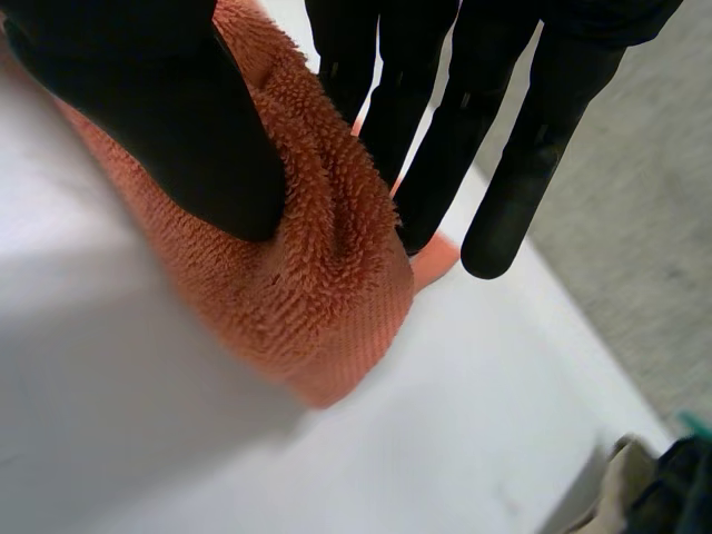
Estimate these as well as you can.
[INFO] camera-nearest of the surface at column 606, row 239 and the surface at column 412, row 214: The surface at column 412, row 214.
[INFO] range the surface at column 412, row 214 to the surface at column 99, row 156: 4 inches.
[INFO] camera depth of the surface at column 549, row 353: 14 inches.
[INFO] nearest pick (the surface at column 99, row 156, the surface at column 531, row 107): The surface at column 531, row 107.
[INFO] the surface at column 523, row 385 observed depth: 11 inches.
[INFO] distance from the surface at column 387, row 455 to the surface at column 606, row 239: 18 inches.
[INFO] range to the surface at column 387, row 455: 7 inches.
[INFO] the surface at column 523, row 385 to the surface at column 531, row 107 straight line: 9 inches.
